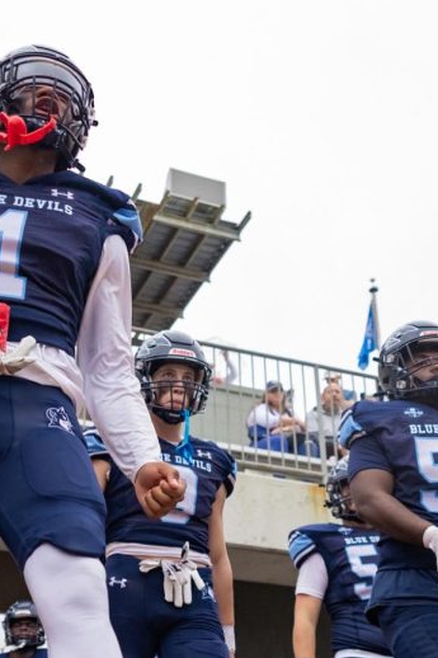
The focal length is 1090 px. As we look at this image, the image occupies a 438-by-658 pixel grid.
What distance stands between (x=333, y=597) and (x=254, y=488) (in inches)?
204

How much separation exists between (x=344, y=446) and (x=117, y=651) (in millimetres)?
2115

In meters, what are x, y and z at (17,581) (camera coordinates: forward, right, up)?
(12.89, -2.44, -3.04)

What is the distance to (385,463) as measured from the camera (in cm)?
388

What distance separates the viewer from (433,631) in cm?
338

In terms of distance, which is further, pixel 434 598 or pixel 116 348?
pixel 434 598

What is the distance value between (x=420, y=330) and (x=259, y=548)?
20.2 ft

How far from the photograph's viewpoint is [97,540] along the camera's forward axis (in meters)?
2.16

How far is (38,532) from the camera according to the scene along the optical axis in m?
2.12

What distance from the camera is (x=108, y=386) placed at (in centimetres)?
265

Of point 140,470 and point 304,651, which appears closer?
point 140,470

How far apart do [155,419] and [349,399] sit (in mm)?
8923

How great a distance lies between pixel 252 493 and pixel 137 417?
7.76 metres

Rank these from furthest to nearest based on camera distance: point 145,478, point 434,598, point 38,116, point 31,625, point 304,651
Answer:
point 31,625
point 304,651
point 434,598
point 38,116
point 145,478

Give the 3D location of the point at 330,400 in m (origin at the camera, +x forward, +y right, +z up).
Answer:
(12.86, 1.31, -0.85)

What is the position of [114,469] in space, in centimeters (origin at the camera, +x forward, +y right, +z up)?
(398, -39, -52)

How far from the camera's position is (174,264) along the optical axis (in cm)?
2052

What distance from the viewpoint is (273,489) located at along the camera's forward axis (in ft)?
33.9

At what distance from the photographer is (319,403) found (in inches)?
468

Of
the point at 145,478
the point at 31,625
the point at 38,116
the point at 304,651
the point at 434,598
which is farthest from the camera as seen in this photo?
the point at 31,625

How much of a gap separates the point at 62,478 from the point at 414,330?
228 centimetres

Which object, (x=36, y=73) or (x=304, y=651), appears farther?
(x=304, y=651)

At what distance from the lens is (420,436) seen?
390 centimetres
